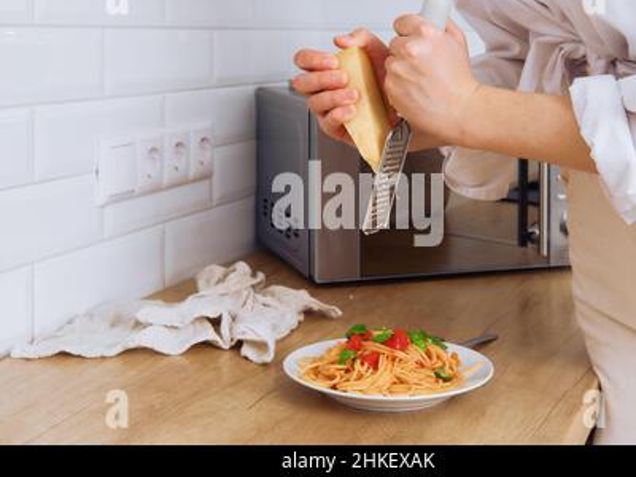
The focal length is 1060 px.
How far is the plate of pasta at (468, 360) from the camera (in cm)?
102.9
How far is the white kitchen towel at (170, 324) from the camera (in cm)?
120.9
